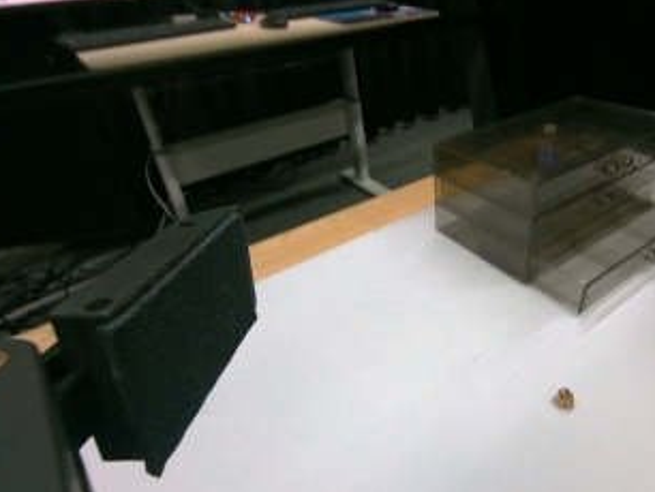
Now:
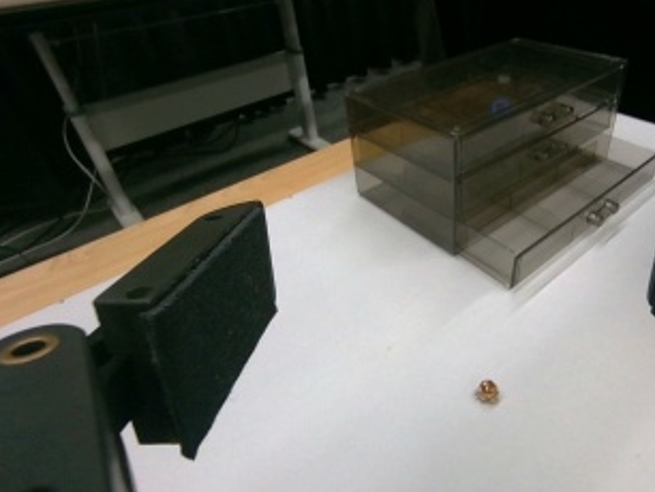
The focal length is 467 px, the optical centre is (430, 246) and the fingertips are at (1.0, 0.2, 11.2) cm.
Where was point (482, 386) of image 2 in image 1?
[559, 393]
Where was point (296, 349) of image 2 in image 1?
[390, 360]
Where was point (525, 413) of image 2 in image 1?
[598, 418]
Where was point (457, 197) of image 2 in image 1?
[532, 233]
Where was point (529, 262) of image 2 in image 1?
[596, 291]
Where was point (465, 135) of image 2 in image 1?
[543, 180]
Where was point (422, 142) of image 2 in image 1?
[499, 184]
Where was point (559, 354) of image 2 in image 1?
[626, 370]
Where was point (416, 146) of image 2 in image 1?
[493, 188]
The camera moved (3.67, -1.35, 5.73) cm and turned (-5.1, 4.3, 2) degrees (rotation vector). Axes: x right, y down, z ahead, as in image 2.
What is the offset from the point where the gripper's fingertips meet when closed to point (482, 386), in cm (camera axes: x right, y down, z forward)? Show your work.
Match in image 1: (559, 393)
Lens distortion: small
Without the rotation = (559, 393) rotated by (5.1, -4.3, -2) degrees = (524, 343)
Parallax in y = 343 - 386 = -43 px
Pixels from centre = 343 - 246 = 97 px
Depth = (focal length * move down - pixels from centre * move ahead) / parallax = (467 * (-1.35) - 97 * 5.73) / (-43) = (-630.45 - 555.81) / (-43) = -1186.26 / (-43) = 27.6 cm
Right of the camera = (x - centre x) * depth / focal length = (482 - 430) * 27.6 / 467 = 3.1 cm
Down from the camera = (y - centre y) * depth / focal length = (386 - 246) * 27.6 / 467 = 8.3 cm
Offset = (right, down, depth) - fingertips = (3.1, 8.3, 27.6) - (1.0, 0.2, 11.2) = (2.1, 8.1, 16.4) cm
Would closing now pinch that exact spot? no
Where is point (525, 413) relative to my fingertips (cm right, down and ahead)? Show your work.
Match in image 1: (598, 418)
Lens distortion: small
Without the rotation = (598, 418) rotated by (5.1, -4.3, -2) degrees = (560, 364)
Parallax in y = 364 - 413 = -49 px
Pixels from centre = 364 - 246 = 118 px
Depth = (focal length * move down - pixels from centre * move ahead) / parallax = (467 * (-1.35) - 118 * 5.73) / (-49) = (-630.45 - 676.14) / (-49) = -1306.59 / (-49) = 26.7 cm
Right of the camera = (x - centre x) * depth / focal length = (525 - 430) * 26.7 / 467 = 5.4 cm
Down from the camera = (y - centre y) * depth / focal length = (413 - 246) * 26.7 / 467 = 9.5 cm
Offset = (right, down, depth) - fingertips = (5.4, 9.5, 26.7) - (1.0, 0.2, 11.2) = (4.4, 9.3, 15.5) cm
Would closing now pinch that exact spot? no
